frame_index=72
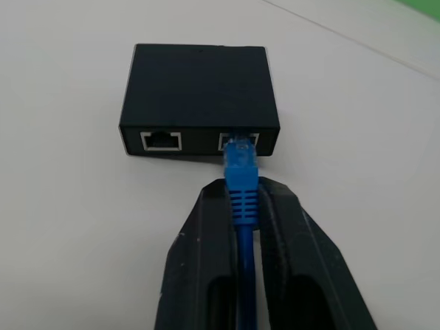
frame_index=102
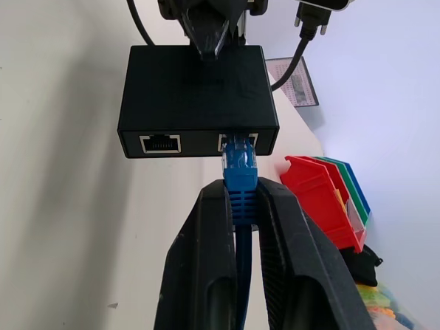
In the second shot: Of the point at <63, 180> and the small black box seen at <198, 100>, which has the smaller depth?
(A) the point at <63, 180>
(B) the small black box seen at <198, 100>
B
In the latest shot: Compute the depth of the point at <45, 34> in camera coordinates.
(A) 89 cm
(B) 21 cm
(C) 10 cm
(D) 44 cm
B
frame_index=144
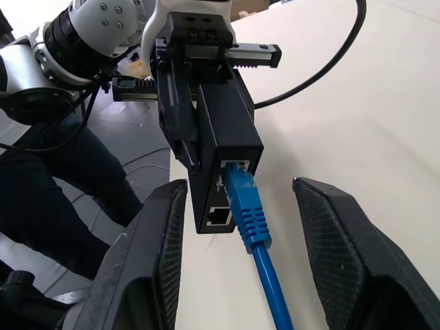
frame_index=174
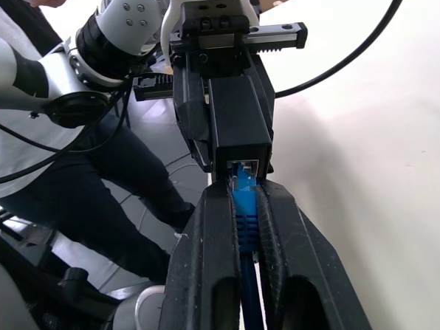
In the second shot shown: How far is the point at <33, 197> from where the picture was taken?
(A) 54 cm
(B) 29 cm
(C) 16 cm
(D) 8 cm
C
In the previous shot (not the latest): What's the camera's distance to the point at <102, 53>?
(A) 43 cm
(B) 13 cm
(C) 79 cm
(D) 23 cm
D
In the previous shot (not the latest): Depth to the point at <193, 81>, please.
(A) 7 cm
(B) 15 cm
B
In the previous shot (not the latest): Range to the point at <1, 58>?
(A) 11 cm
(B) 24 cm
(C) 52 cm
B
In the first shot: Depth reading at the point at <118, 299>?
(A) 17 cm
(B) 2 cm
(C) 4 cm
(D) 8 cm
D
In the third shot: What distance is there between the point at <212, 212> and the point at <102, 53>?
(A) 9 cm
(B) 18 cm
B
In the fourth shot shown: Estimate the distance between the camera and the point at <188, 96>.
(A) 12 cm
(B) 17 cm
A
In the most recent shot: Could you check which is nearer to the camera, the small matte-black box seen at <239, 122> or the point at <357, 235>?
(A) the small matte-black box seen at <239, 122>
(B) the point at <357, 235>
A
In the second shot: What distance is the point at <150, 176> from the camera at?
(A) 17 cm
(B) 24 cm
B
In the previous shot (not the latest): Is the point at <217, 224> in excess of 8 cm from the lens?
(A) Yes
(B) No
A
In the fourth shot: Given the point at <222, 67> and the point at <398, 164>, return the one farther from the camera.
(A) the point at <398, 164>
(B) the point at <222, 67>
A
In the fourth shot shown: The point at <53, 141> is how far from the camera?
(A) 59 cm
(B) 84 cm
A
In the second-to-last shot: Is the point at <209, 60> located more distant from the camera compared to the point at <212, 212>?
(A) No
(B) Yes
B
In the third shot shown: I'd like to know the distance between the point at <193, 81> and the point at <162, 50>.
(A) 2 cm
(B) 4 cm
A
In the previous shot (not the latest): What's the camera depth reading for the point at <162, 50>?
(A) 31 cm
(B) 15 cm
B
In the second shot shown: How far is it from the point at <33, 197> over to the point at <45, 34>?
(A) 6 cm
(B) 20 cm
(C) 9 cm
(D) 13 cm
D
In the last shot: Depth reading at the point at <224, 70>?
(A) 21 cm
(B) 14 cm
B
